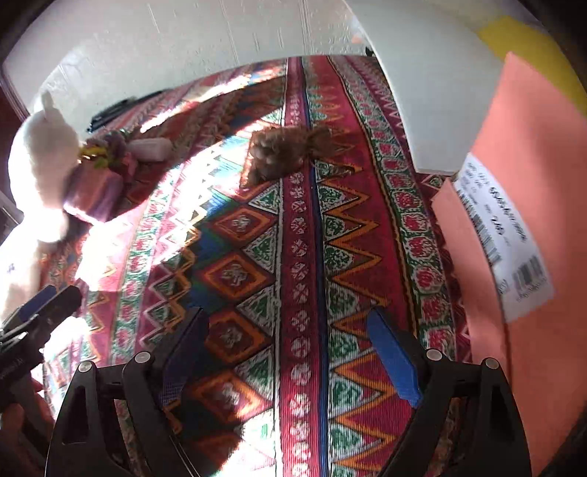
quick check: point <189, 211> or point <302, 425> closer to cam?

point <302, 425>

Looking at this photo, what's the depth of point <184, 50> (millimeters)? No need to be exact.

approximately 459mm

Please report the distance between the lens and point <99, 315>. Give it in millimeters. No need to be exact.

approximately 143mm

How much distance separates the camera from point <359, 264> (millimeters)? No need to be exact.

approximately 141mm

